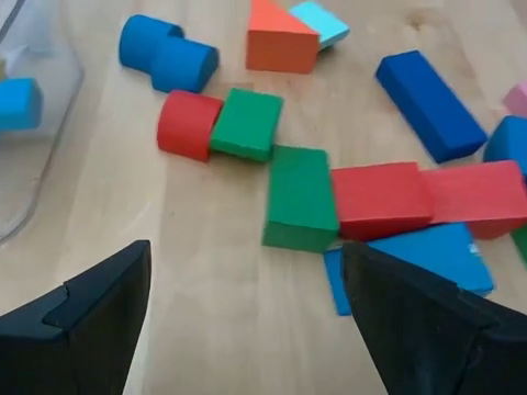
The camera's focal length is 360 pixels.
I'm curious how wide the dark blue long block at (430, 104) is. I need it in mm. 29 millimetres
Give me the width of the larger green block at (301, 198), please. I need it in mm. 29 millimetres
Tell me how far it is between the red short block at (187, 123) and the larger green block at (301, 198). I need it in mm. 70 millimetres
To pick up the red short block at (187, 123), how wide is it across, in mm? 29 millimetres
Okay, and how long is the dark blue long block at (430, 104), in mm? 73 millimetres
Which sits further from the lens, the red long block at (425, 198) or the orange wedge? the orange wedge
